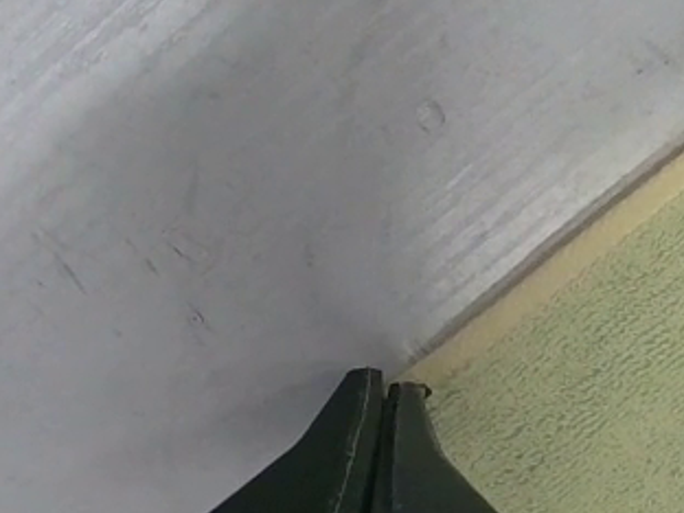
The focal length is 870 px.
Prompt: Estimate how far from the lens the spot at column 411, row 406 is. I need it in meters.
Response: 0.125 m.

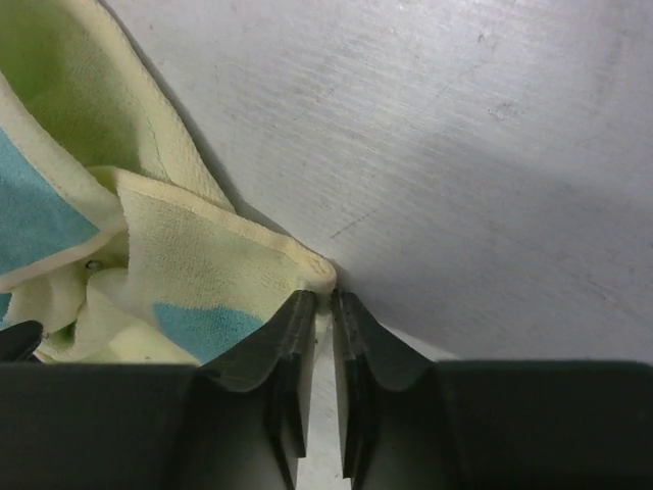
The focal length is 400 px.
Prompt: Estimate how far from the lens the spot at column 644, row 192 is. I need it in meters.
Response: 0.088 m.

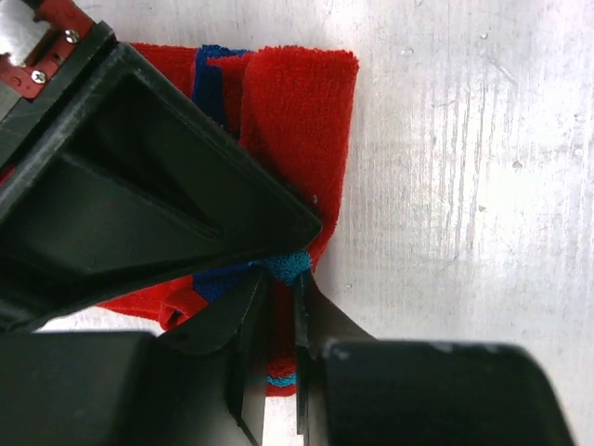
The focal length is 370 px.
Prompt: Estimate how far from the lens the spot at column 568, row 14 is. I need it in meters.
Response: 0.125 m.

